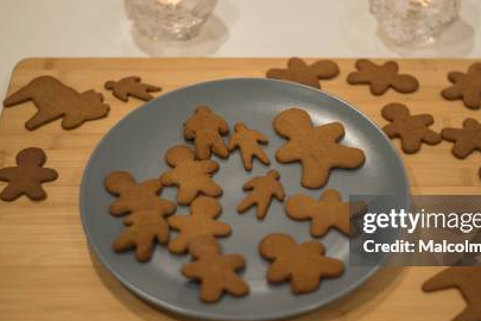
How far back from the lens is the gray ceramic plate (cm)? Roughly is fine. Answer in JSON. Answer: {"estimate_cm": 86}
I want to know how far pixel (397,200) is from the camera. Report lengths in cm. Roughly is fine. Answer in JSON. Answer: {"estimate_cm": 86}
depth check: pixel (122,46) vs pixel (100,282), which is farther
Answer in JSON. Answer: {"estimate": "pixel (122,46)"}
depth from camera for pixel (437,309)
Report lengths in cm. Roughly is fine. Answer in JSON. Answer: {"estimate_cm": 83}
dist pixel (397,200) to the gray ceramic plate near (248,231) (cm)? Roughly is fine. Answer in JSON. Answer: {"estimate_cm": 12}
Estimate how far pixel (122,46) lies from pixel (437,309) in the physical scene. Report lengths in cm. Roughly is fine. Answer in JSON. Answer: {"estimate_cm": 41}
